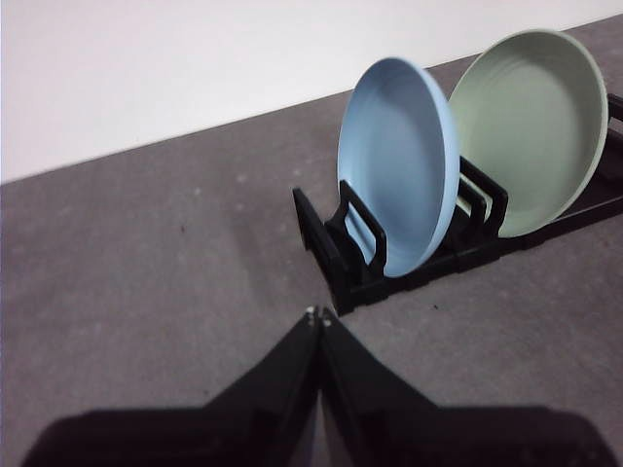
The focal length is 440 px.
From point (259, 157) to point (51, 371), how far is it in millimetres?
390

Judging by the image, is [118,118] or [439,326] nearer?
[439,326]

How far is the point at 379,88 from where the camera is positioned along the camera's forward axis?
0.44m

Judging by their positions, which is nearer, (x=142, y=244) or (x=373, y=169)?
(x=373, y=169)

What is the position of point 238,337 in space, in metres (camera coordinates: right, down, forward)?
(-0.075, 0.097, 0.418)

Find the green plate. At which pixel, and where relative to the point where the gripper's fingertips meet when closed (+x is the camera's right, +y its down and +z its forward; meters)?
[526,127], offset (0.208, -0.134, 0.314)

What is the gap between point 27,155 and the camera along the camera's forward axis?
2.327 ft

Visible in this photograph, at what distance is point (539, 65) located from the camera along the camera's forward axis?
0.43 m

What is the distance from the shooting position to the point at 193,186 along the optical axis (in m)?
0.63

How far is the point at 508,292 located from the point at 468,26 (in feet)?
2.03

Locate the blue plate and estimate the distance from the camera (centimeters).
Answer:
[399,175], 43.0 centimeters

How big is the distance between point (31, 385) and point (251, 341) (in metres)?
0.20

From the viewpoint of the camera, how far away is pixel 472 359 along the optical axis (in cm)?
36.6

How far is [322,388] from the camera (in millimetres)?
114

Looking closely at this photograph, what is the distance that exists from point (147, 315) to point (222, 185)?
23.4 centimetres

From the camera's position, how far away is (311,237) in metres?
0.47

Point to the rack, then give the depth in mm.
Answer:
(336, 264), 380 mm

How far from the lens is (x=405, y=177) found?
0.42 m

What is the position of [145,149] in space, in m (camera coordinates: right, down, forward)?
(-0.290, -0.142, 0.743)

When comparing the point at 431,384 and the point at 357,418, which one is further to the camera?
the point at 431,384
